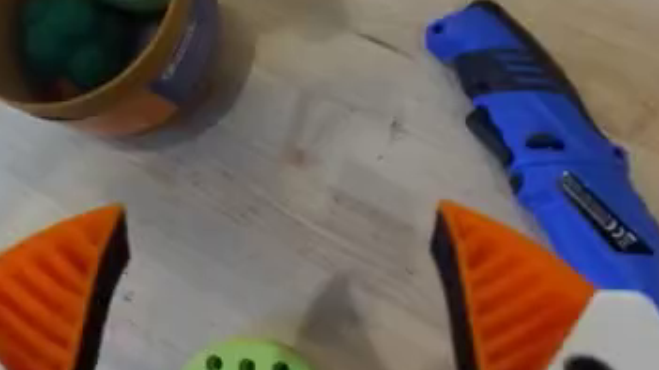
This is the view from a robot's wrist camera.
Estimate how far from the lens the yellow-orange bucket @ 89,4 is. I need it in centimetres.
39.6 centimetres or so.
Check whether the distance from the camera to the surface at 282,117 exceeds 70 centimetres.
No.
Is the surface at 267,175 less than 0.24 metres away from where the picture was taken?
No.
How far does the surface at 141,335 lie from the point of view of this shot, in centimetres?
40.5 centimetres or so.
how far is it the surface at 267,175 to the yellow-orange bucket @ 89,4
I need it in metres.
~0.147 metres
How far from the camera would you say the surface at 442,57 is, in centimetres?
I'd say 38.3 centimetres.
